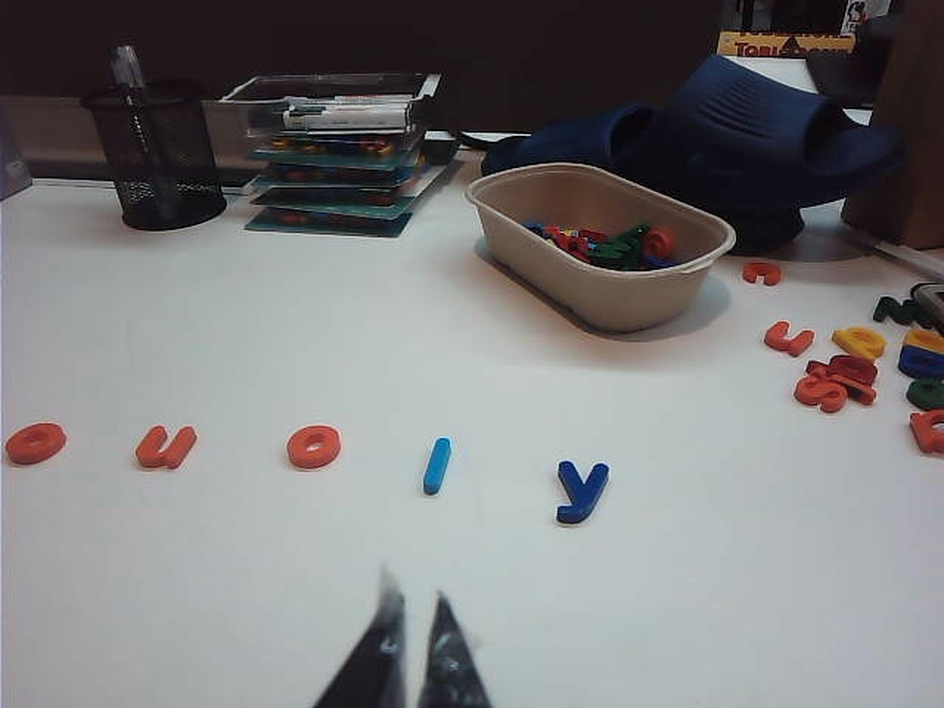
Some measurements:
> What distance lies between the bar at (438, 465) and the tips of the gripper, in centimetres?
21.1cm
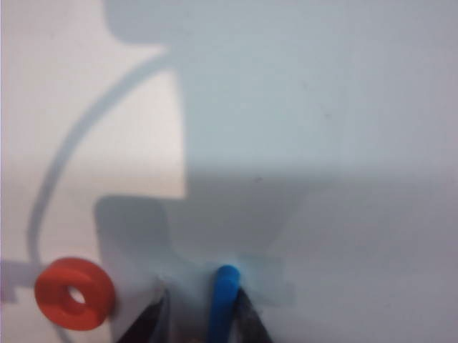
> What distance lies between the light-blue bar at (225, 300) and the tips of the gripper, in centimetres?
0.7cm
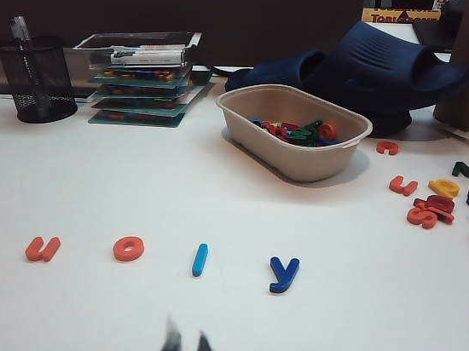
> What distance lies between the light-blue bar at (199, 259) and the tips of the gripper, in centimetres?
21.0cm
